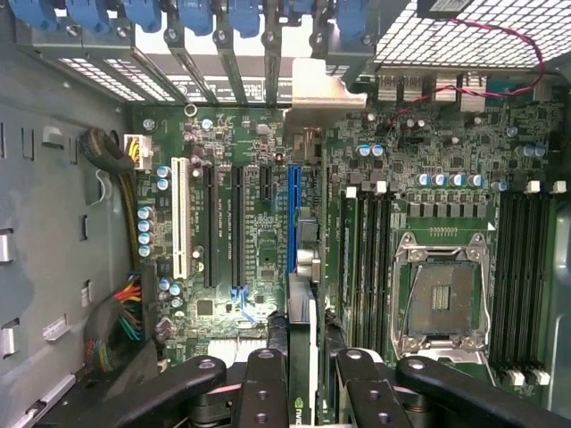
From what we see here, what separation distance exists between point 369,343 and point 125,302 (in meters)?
0.18

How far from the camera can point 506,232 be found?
26.8 centimetres

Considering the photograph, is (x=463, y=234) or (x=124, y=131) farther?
(x=463, y=234)

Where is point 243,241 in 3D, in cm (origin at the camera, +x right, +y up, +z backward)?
(-3.0, -1.7, -25.2)

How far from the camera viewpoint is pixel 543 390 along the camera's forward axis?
0.28m

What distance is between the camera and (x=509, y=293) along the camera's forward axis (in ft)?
0.89

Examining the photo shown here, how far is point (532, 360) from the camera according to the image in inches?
10.91

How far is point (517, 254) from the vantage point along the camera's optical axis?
0.887 feet

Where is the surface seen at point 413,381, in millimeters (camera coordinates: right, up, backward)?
(35, -44, -94)

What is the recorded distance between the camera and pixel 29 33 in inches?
5.60

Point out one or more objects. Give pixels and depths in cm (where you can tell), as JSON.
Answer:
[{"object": "gpu", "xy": [303, 267]}, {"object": "processor socket", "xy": [442, 300], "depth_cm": 27.2}, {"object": "motherboard", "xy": [240, 152], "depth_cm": 25.7}]

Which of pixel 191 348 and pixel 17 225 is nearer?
pixel 17 225

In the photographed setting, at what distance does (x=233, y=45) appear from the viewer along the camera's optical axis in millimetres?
148

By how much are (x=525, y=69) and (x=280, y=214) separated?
188 millimetres

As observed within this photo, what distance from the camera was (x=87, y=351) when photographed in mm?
196

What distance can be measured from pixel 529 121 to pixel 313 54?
206 mm

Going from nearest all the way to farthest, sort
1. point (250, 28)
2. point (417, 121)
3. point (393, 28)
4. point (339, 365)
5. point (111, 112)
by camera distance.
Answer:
point (339, 365)
point (250, 28)
point (393, 28)
point (111, 112)
point (417, 121)
